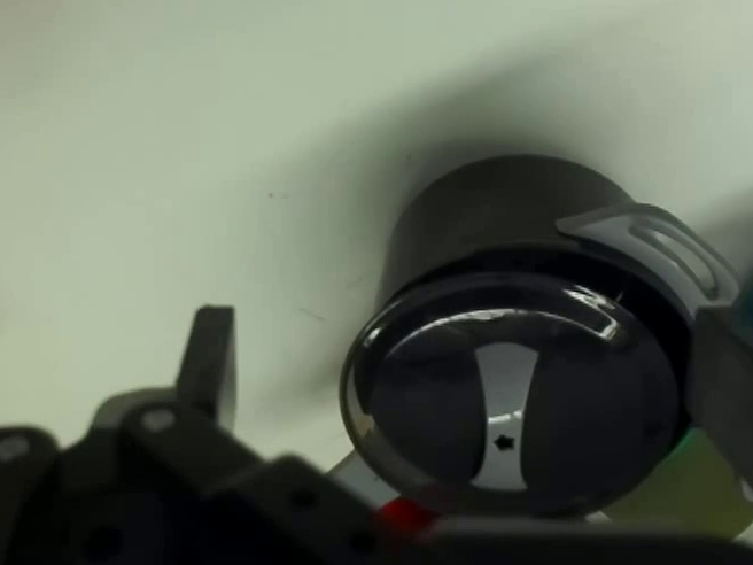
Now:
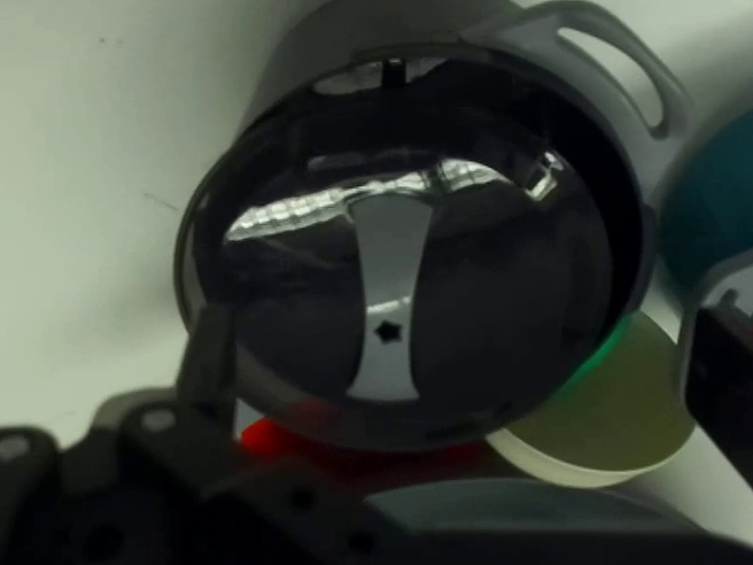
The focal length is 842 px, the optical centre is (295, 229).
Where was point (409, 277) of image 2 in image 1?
[520, 402]
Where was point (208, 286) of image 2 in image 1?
[364, 401]
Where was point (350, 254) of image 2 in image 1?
[475, 381]
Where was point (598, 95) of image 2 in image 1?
[664, 270]
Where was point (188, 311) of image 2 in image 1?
[348, 416]
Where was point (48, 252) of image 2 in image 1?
hidden
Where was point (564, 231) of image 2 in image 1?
[640, 368]
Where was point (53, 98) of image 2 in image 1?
[232, 237]
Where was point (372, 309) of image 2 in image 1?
[491, 423]
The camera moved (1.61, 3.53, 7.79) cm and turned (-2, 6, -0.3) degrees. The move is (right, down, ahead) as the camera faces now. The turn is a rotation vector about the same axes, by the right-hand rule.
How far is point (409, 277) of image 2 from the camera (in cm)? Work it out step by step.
In image 1: (520, 402)
Lens distortion: small
Corrected for the turn = (520, 402) rotated by (2, -6, 0.3) degrees = (426, 369)
Shift in y = 369 − 277 = 92 px
Pixels from centre = 369 − 229 = 140 px
Depth = (focal length × move down − pixels from centre × move ahead) ÷ shift = (842 × 3.53 − 140 × 7.79) ÷ 92 = (2972.26 − 1090.6) ÷ 92 = 1881.66 ÷ 92 = 20.5 cm
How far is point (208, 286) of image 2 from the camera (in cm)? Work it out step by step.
In image 1: (364, 401)
Lens distortion: small
Corrected for the turn = (364, 401) rotated by (2, -6, 0.3) degrees = (275, 370)
Shift in y = 370 − 286 = 84 px
Pixels from centre = 370 − 229 = 141 px
Depth = (focal length × move down − pixels from centre × move ahead) ÷ shift = (842 × 3.53 − 141 × 7.79) ÷ 84 = (2972.26 − 1098.39) ÷ 84 = 1873.87 ÷ 84 = 22.3 cm
